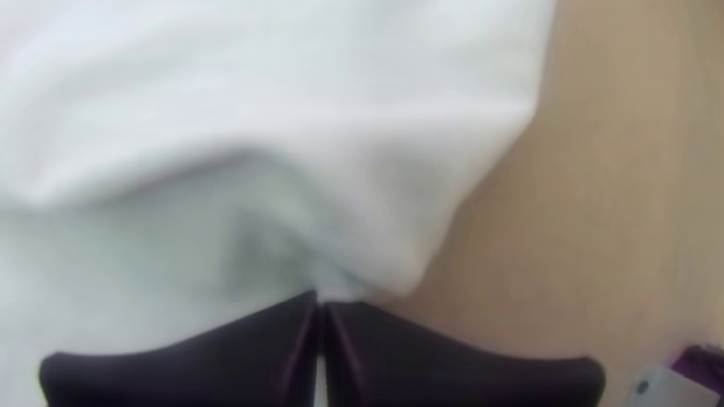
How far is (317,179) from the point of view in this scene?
112 mm

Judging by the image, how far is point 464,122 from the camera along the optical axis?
0.403 feet

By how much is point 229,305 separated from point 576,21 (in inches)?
6.71

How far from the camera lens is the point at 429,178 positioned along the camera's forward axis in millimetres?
122

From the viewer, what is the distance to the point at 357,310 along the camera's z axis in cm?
8.3

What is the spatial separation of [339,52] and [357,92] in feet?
0.046

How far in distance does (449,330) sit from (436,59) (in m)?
0.092

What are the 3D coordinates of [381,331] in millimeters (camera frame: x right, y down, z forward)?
(4, 23, 70)

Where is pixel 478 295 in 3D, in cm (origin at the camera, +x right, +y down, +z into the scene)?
(4.2, 3.2, 13.6)

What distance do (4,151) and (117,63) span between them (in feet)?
0.168

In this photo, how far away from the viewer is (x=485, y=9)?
12.3 centimetres

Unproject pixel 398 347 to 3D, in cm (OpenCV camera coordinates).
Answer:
(0.6, 2.3, 6.2)

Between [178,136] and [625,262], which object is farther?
[625,262]

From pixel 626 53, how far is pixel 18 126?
0.801 feet

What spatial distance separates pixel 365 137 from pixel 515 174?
0.058 meters

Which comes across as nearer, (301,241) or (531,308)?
(301,241)

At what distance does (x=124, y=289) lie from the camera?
0.107m

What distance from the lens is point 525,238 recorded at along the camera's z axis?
0.139 meters

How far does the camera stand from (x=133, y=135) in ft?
0.336

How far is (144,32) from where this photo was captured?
4.14 inches
